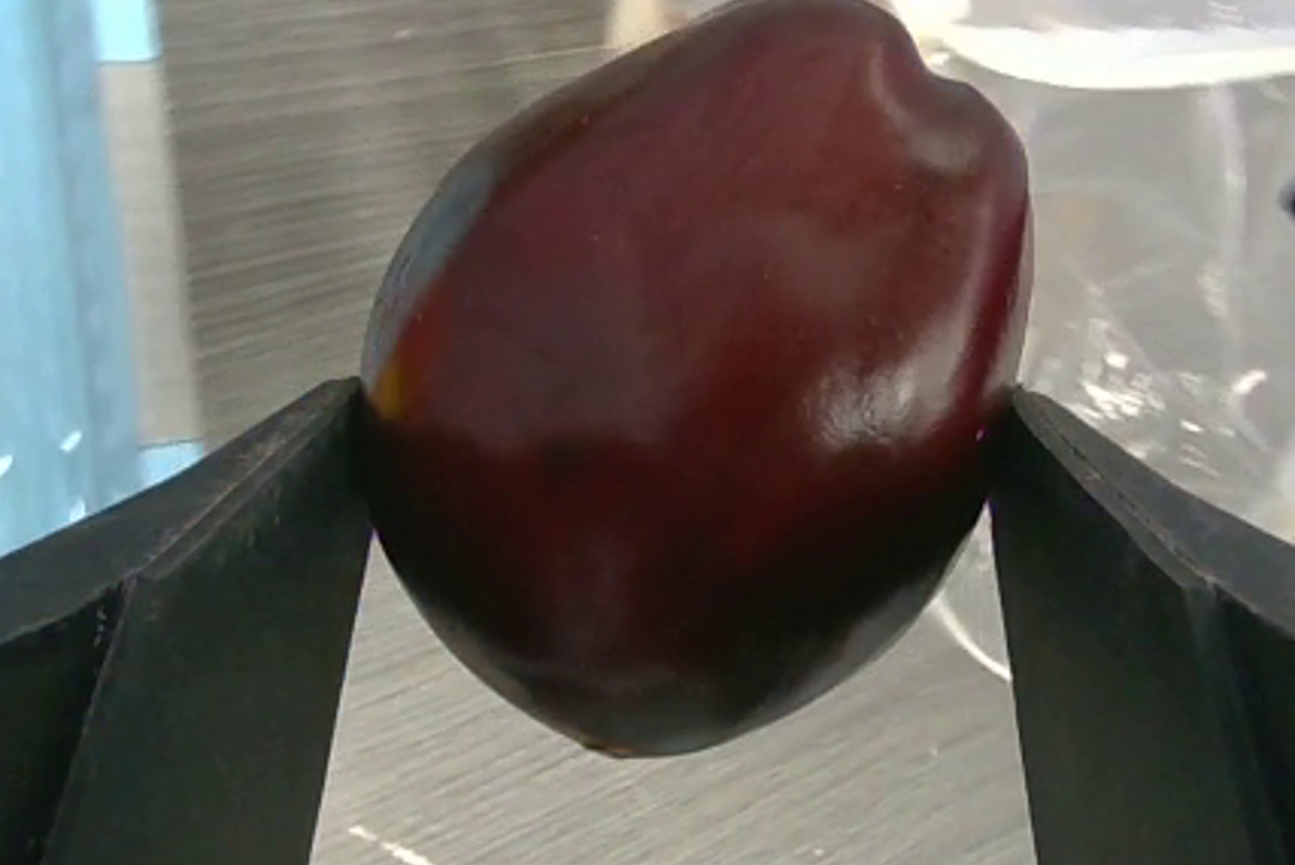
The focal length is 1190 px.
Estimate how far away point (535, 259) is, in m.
0.117
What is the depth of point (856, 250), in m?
0.117
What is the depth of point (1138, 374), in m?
0.470
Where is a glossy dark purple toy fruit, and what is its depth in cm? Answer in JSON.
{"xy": [699, 326], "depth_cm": 11.3}
